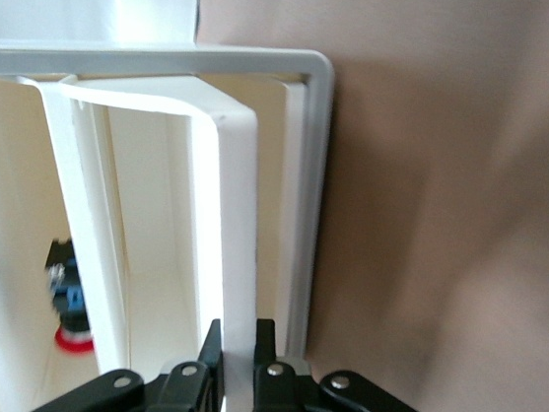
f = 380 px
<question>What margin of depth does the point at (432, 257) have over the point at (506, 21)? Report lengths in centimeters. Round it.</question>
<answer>4</answer>
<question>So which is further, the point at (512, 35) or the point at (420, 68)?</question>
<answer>point at (420, 68)</answer>
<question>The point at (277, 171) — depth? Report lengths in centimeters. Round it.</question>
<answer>29</answer>
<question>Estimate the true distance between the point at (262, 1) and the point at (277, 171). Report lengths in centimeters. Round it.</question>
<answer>18</answer>
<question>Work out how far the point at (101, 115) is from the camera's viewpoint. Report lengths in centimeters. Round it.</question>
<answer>28</answer>
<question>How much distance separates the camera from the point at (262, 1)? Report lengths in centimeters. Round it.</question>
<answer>36</answer>
